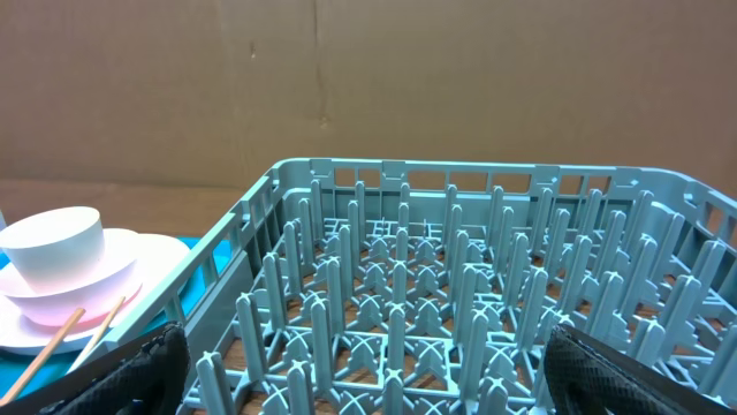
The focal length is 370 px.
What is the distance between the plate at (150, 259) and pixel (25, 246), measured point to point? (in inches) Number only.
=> 4.6
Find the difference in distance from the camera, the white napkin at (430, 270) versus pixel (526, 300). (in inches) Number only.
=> white napkin not visible
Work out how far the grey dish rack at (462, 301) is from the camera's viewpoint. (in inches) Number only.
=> 11.8
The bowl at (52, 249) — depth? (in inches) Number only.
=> 12.5
